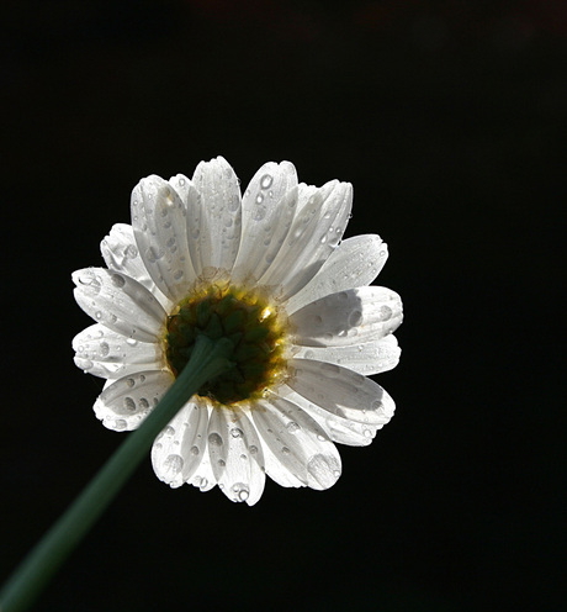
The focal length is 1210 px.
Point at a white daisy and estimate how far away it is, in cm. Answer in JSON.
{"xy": [250, 305], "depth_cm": 15.1}
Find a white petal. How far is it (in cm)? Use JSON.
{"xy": [163, 236], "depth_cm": 14.6}
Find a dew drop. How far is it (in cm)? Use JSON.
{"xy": [323, 470], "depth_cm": 15.4}
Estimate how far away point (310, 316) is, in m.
0.149
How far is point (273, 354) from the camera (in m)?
0.151
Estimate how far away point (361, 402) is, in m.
0.148
